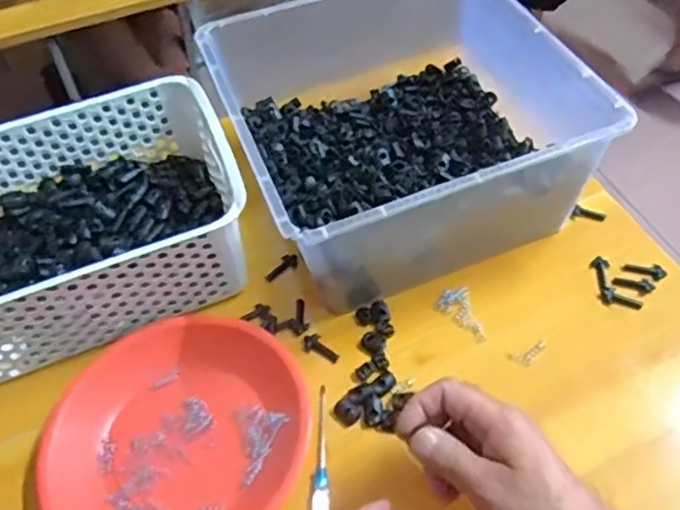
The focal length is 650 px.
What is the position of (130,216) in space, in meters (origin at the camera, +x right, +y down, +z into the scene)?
(-0.193, -0.036, 0.620)

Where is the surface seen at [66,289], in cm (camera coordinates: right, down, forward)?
(-20.5, 2.6, 50.9)

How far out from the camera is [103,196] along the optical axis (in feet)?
2.04

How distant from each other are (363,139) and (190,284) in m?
0.23

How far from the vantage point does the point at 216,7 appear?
178.6cm

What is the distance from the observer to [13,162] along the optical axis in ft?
2.05

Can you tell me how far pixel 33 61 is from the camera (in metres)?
1.53

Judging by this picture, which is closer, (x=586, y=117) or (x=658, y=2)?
(x=586, y=117)

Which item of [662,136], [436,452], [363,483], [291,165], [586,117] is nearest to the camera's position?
[436,452]

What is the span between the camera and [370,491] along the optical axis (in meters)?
0.47

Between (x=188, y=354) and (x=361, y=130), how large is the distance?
0.29 meters

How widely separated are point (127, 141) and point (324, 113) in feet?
0.67

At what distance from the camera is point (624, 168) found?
1.59 metres

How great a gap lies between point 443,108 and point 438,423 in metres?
0.37

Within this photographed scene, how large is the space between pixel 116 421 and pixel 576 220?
1.455ft

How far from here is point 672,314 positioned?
21.33 inches

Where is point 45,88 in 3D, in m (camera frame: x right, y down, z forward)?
(-0.681, -0.388, 1.556)

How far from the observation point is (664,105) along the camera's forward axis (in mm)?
1434

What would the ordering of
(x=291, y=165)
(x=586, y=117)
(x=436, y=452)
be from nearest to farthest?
(x=436, y=452), (x=586, y=117), (x=291, y=165)

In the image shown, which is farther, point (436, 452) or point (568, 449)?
point (568, 449)

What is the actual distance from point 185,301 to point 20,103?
1.21 m

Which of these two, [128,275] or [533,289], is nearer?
[128,275]

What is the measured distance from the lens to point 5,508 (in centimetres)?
50.0
